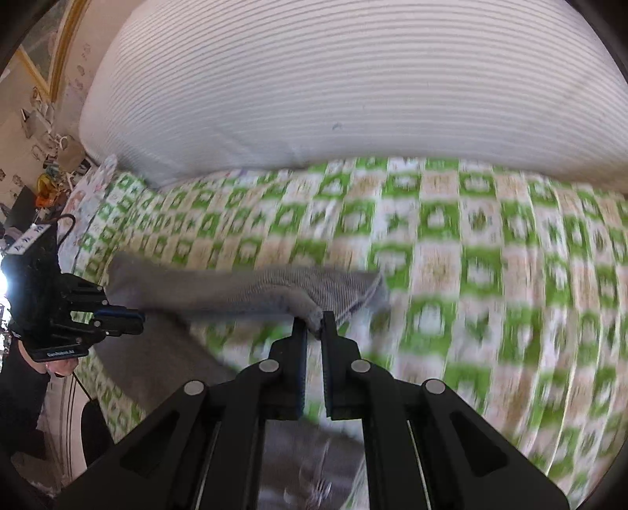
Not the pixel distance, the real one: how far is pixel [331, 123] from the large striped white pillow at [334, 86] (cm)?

5.8 cm

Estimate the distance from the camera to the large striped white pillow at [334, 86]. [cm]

24.4 cm

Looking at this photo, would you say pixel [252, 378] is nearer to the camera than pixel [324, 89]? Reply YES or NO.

YES

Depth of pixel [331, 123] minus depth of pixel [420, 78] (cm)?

9.9 cm

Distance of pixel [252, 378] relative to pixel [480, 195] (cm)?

23.1 cm

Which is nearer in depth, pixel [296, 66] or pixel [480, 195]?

pixel [480, 195]

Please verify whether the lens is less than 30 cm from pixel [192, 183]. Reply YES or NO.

NO

